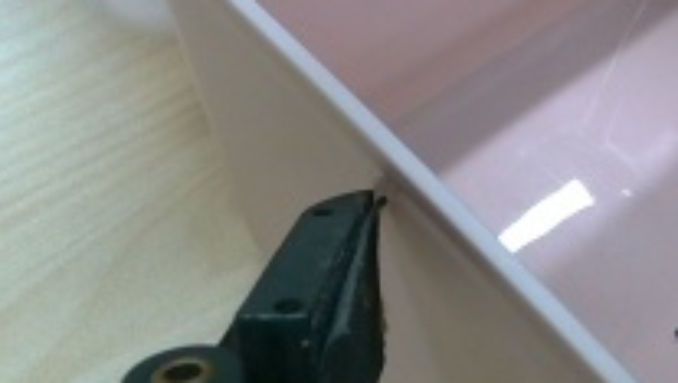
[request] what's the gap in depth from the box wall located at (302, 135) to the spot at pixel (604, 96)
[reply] ~0.145 m
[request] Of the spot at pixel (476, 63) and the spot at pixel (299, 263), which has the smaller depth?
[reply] the spot at pixel (299, 263)
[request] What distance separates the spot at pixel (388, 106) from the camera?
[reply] ~0.240 m
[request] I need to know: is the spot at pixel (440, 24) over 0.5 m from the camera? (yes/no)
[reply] no
